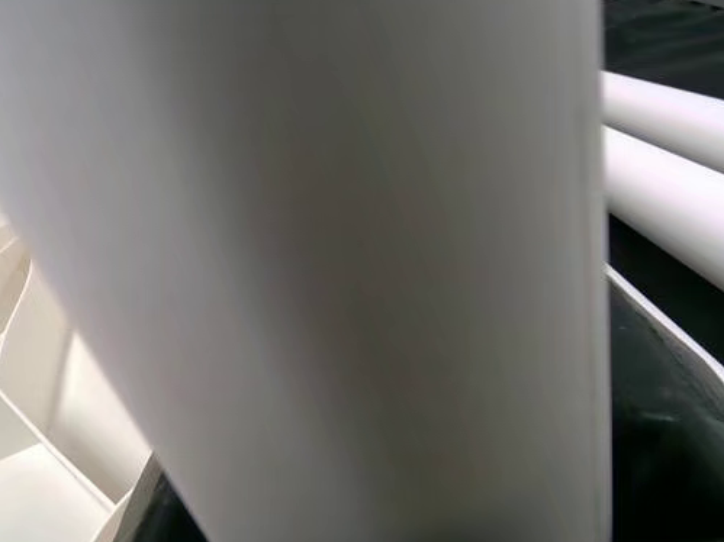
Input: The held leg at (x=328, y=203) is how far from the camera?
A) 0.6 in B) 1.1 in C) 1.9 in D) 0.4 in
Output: C
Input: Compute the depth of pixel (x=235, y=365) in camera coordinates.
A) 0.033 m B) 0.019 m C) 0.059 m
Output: C
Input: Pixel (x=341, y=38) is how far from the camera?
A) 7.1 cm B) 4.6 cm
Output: B
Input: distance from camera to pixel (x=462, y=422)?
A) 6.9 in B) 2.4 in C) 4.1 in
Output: B
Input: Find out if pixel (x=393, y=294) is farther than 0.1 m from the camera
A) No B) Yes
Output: A
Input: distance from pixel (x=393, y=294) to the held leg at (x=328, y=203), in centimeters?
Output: 1.0 cm
